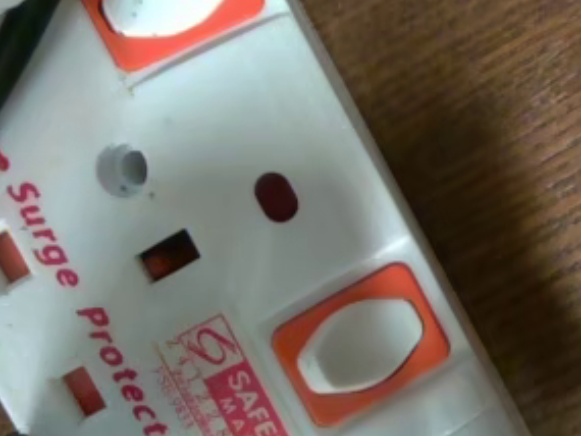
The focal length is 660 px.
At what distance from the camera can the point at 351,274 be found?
89 mm

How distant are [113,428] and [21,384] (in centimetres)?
1.5

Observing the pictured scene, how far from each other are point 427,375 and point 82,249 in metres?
0.051

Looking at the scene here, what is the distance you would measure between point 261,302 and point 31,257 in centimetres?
3.4

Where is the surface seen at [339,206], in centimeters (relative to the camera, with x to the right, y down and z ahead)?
(0.7, -0.1, 8.9)

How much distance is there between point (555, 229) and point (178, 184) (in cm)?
6.1

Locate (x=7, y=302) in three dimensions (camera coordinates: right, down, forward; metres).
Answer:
(-0.040, 0.012, 0.099)

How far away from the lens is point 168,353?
0.307 ft

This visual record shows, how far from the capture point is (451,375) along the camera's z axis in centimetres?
9.0

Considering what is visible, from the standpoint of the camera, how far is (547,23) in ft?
0.336

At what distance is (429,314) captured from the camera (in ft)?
0.296

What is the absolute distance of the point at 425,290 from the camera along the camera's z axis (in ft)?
0.299

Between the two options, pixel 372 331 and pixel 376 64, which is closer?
pixel 372 331

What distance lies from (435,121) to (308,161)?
30 mm

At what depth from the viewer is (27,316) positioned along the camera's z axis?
0.099m

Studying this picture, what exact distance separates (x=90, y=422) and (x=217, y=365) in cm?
2.2

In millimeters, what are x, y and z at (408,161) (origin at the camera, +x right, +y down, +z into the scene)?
(20, -9, 109)

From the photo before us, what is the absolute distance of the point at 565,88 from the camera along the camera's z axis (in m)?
0.103

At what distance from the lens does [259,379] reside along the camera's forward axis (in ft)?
0.298
